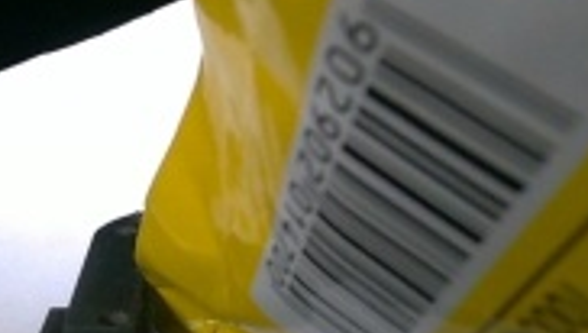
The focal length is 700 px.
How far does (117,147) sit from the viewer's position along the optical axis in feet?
1.053

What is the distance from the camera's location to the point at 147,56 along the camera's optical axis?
0.378 meters

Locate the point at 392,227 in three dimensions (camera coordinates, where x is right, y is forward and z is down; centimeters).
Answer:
(0.8, 5.8, 0.5)

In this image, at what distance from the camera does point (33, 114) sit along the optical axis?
13.53 inches

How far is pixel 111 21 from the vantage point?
41.1 centimetres

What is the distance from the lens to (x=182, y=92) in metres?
0.352

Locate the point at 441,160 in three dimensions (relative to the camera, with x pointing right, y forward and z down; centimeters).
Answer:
(1.0, 5.2, 0.0)

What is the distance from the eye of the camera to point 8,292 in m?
0.257

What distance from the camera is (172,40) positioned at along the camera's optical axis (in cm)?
39.0

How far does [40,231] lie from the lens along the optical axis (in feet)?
0.923

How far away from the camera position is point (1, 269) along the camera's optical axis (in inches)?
10.45
